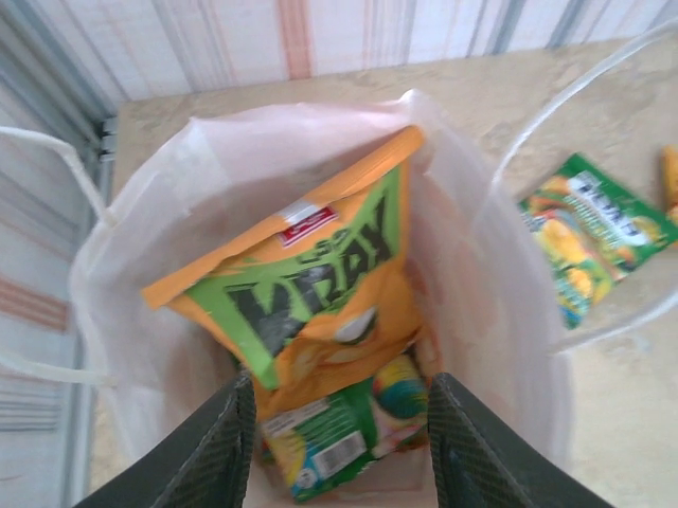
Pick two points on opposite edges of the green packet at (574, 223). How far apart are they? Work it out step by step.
Physical size ~ 12.5 cm
Edges: (541, 185), (622, 277)
Size in pixels = sqrt((622 - 541)**2 + (277 - 185)**2) = 123 px
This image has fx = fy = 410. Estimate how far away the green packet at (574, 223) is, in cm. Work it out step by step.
Distance = focal length * physical size / size in pixels = 410 * 12.5 / 123 = 41.7 cm
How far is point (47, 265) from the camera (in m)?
0.458
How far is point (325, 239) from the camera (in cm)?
20.5
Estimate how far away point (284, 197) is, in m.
0.270
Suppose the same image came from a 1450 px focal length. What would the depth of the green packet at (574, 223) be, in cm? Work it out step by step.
Distance = focal length * physical size / size in pixels = 1450 * 12.5 / 123 = 147.4 cm
